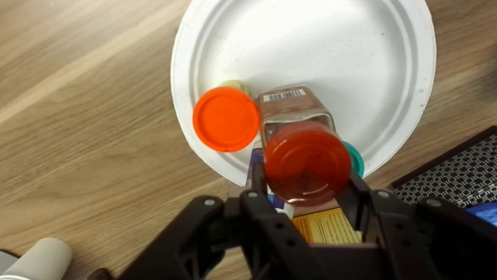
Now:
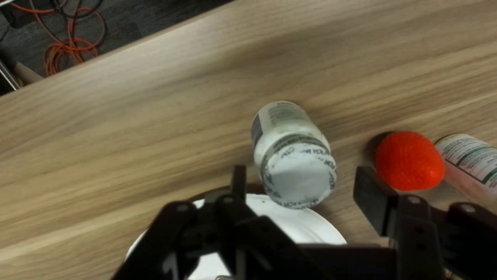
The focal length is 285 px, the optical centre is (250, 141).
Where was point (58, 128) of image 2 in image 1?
out of view
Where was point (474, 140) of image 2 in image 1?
out of view
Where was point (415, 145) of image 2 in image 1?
out of view
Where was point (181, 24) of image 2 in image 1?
out of view
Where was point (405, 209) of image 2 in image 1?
on the gripper
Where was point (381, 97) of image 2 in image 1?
out of view
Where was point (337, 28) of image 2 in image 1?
out of view
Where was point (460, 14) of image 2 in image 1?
out of view
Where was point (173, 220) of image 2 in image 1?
on the gripper
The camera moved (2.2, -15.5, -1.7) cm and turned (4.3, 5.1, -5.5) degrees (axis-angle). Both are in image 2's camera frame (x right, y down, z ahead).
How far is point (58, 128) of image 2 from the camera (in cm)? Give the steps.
In image 1: out of view, so can't triangulate
Depth ≈ 22.4 cm
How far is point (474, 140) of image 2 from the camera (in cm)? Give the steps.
In image 1: out of view, so can't triangulate
Depth ≈ 21.5 cm
